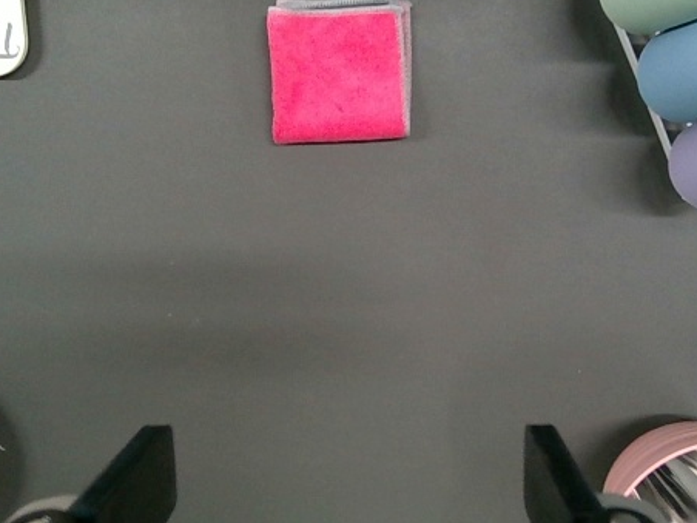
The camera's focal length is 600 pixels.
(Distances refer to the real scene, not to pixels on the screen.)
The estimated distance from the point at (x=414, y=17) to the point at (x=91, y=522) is nineteen inches.
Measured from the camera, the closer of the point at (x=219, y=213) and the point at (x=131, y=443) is the point at (x=131, y=443).
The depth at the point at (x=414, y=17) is twenty inches.
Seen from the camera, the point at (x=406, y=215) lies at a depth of twenty-two inches.
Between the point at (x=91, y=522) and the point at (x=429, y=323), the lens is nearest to the point at (x=91, y=522).
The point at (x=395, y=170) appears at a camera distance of twenty-two inches.
